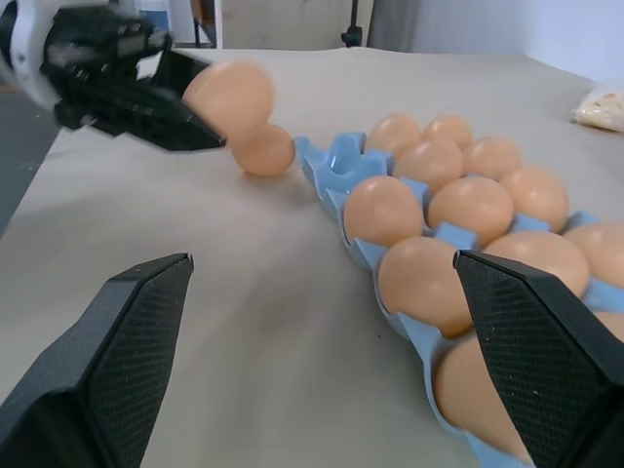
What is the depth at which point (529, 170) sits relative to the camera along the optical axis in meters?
0.23

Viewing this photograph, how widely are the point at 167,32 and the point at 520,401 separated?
0.26m

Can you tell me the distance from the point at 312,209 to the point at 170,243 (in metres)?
0.10

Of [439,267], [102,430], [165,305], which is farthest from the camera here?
[439,267]

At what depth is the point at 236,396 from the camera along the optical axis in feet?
0.53

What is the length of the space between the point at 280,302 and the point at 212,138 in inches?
3.66

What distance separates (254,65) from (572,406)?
0.21 meters

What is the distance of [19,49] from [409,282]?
0.22m

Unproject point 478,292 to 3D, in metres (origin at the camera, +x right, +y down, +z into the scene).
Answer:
(0.042, 0.014, 0.093)

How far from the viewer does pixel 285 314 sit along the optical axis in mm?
200

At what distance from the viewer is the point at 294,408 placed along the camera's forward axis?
6.25 inches

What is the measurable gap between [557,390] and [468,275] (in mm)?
38

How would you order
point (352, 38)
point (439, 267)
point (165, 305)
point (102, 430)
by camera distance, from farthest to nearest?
point (352, 38) > point (439, 267) > point (165, 305) > point (102, 430)

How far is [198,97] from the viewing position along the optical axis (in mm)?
199

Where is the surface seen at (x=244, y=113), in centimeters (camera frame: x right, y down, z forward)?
(-3.4, -6.7, 21.4)

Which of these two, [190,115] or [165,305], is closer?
[165,305]

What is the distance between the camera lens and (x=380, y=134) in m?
0.28

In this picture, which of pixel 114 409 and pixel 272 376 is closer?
pixel 114 409

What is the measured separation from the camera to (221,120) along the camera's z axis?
20.6cm

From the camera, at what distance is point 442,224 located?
21.5 cm

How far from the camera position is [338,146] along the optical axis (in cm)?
28.0

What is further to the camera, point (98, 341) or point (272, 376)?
point (272, 376)

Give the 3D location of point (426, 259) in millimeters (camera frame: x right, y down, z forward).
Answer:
(52, 11, 164)
